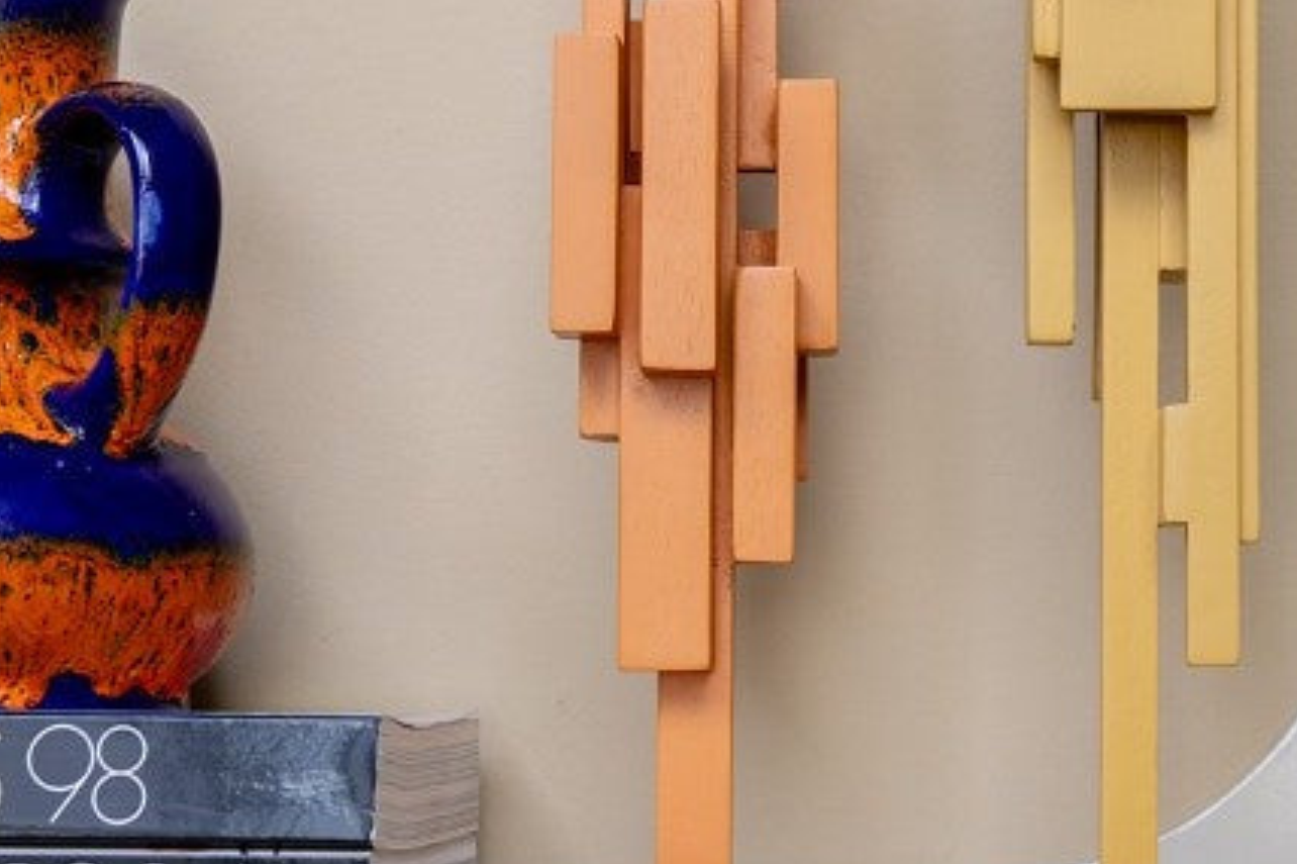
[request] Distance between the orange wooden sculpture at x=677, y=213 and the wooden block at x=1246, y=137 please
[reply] 0.5 ft
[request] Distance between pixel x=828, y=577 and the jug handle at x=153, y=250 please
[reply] 0.8 ft
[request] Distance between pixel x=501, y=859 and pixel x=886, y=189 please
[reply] 0.7 ft
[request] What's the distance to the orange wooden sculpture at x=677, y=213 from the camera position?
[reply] 4.1 ft
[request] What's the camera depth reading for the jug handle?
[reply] 4.2 ft
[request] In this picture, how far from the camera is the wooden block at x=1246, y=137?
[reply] 4.2 ft
